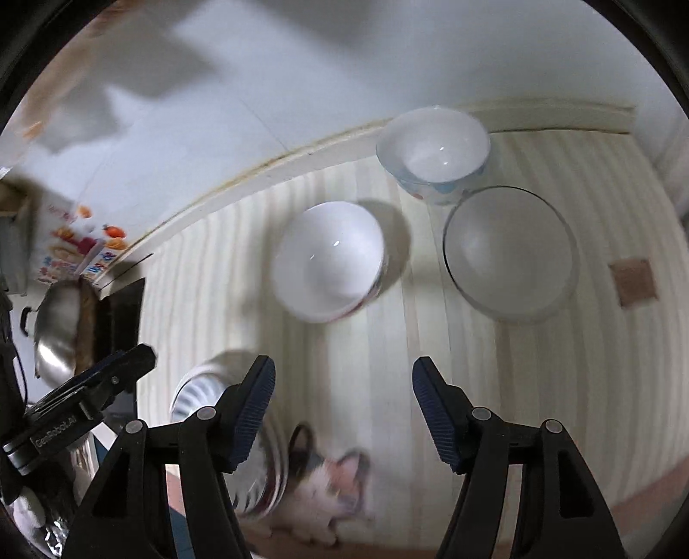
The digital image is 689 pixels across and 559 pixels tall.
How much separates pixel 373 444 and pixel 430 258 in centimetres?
19.0

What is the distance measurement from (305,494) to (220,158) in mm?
425

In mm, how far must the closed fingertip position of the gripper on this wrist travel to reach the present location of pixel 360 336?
131

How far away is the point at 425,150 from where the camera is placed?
0.281m

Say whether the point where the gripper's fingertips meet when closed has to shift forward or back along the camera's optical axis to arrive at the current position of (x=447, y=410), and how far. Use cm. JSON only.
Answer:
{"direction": "back", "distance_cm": 5.5}

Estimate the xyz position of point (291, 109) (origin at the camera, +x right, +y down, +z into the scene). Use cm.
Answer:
(-5.7, -20.3, 23.8)

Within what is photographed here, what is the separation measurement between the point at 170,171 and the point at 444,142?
0.371m

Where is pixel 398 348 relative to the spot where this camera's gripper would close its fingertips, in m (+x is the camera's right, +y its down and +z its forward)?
(0.051, 0.016, 0.113)

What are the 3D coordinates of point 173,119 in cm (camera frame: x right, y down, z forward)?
(-19.7, -20.2, 21.1)

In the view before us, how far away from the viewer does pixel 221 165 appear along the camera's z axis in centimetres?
30.9

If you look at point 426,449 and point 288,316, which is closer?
point 426,449

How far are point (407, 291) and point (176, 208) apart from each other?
40.1 centimetres

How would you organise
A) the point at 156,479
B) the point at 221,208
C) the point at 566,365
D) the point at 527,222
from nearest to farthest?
the point at 156,479
the point at 566,365
the point at 527,222
the point at 221,208

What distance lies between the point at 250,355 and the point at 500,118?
42.9 centimetres

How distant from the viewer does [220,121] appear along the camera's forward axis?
236mm

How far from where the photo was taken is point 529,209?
8.36 inches

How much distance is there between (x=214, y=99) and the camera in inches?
8.01

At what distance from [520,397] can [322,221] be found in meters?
0.265

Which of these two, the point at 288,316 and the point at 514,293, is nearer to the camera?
the point at 514,293

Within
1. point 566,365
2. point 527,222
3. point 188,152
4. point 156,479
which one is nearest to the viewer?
point 156,479

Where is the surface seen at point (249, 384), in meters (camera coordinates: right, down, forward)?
(-0.034, 0.033, 0.088)

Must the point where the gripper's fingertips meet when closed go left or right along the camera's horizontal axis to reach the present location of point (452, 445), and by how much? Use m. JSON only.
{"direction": "right", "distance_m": 0.031}

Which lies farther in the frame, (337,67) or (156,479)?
(337,67)

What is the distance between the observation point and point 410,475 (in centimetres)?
20.2

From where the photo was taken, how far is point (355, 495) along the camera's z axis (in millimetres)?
213

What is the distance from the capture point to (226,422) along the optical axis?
0.225ft

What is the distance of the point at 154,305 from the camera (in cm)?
43.1
